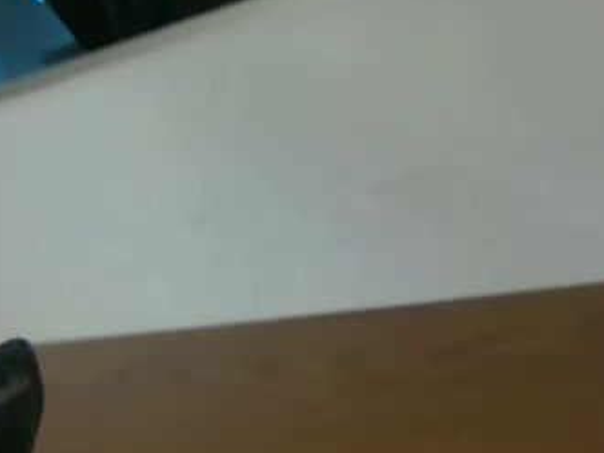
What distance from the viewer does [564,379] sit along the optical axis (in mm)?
477

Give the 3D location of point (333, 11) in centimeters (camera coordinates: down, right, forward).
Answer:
(-22.2, 3.3, 59.6)

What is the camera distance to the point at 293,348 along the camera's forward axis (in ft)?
2.191

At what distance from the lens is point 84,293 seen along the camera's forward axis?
84.8 centimetres

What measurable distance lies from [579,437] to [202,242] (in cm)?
47.8

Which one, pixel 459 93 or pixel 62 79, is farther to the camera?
pixel 62 79

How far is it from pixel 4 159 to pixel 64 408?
0.353 m

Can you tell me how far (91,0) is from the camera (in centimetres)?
84.2

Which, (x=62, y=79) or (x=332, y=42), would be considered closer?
(x=332, y=42)

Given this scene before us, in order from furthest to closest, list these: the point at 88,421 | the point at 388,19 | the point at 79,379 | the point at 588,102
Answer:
1. the point at 79,379
2. the point at 88,421
3. the point at 388,19
4. the point at 588,102

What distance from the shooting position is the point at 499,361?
20.83 inches

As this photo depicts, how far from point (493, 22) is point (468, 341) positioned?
0.308 meters

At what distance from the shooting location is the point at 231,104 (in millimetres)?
671

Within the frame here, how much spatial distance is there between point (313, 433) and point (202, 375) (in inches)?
7.85

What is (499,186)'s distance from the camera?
595mm

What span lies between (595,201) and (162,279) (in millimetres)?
528

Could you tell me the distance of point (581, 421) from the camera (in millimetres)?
428

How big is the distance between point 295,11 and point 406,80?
0.139 metres

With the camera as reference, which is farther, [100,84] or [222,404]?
[100,84]

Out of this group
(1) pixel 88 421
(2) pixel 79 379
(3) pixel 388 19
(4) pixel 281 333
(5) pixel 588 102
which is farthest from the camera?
(2) pixel 79 379

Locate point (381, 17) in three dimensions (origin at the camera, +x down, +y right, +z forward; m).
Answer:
(-0.212, 0.080, 0.581)

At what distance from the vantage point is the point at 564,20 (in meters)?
0.524

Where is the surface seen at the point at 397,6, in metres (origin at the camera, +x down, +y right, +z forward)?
(-0.220, 0.096, 0.572)
